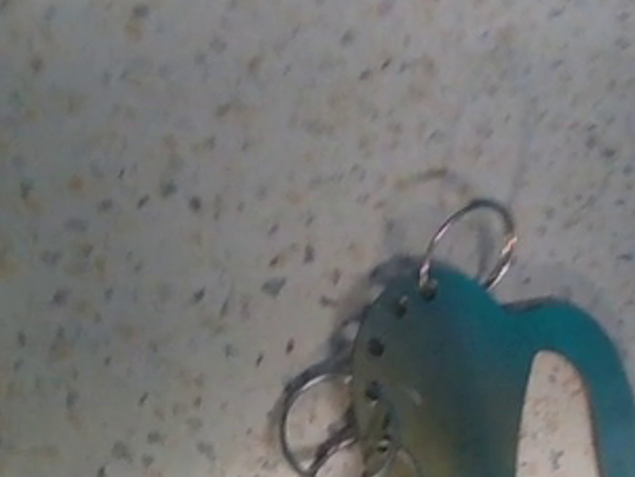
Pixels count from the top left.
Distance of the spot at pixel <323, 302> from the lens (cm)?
16.3
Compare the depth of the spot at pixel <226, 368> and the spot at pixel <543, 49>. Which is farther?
spot at pixel <543, 49>
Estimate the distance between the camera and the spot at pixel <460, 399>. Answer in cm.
17.0
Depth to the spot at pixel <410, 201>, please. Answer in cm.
17.5
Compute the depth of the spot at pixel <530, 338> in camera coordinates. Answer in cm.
18.3
